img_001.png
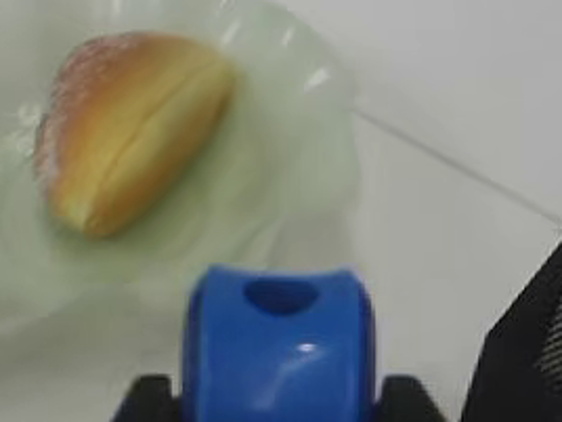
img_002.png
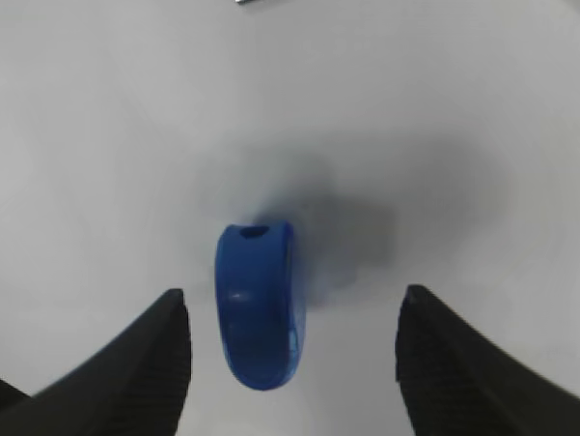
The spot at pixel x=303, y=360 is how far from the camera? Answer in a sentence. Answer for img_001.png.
From where the picture was taken, the spot at pixel x=303, y=360 is about 10.4 cm away.
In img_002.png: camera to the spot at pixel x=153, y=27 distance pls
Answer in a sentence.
Looking through the camera, the spot at pixel x=153, y=27 is about 12.4 cm away.
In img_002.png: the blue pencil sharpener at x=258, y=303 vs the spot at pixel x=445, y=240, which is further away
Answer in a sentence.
Of the pair the blue pencil sharpener at x=258, y=303 and the spot at pixel x=445, y=240, the one farther out is the spot at pixel x=445, y=240.
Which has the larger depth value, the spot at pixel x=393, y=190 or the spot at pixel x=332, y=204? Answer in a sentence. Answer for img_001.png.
Comparing the spot at pixel x=332, y=204 and the spot at pixel x=393, y=190, the more distant object is the spot at pixel x=393, y=190.
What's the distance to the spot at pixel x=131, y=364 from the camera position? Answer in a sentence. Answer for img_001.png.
The spot at pixel x=131, y=364 appears at a camera distance of 39.7 cm.
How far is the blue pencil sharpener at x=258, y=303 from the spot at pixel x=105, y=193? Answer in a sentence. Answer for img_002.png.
The Euclidean distance from the blue pencil sharpener at x=258, y=303 to the spot at pixel x=105, y=193 measures 6.2 cm.
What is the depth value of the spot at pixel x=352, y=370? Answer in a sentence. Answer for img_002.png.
The spot at pixel x=352, y=370 appears at a camera distance of 16.7 cm.
